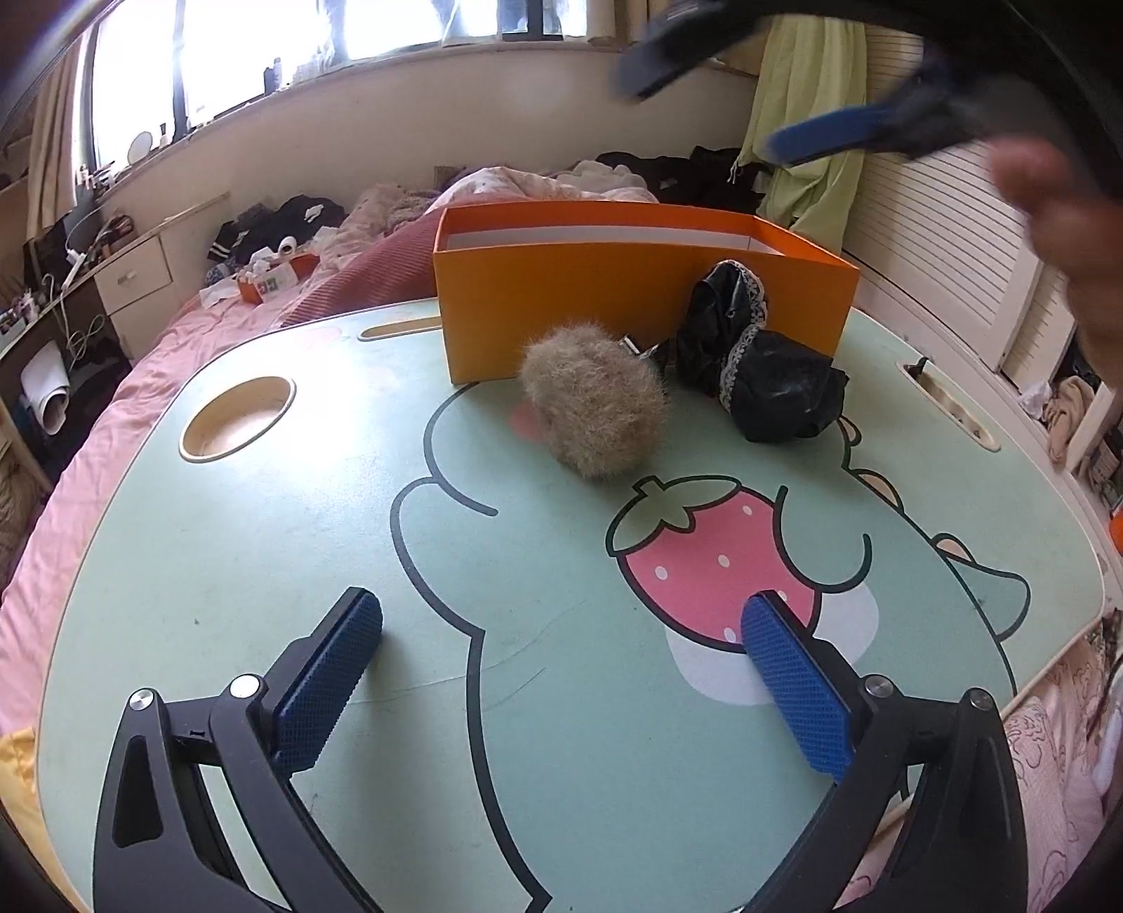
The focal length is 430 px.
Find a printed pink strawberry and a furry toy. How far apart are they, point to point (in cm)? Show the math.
Printed pink strawberry: at (692, 543), depth ≈ 13.7 cm
Furry toy: at (598, 401), depth ≈ 13.7 cm
Offset in the image plane ≈ 5.6 cm
Depth offset = 13.7 - 13.7 = 0.0 cm
Distance = √(offset in the image plane² + depth offset²) = √(5.6² + 0.0²) = 5.6 cm
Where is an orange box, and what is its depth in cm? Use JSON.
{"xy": [520, 270], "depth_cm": 16.5}
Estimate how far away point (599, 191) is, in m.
0.914
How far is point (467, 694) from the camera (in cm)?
10.0
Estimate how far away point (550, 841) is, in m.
0.072
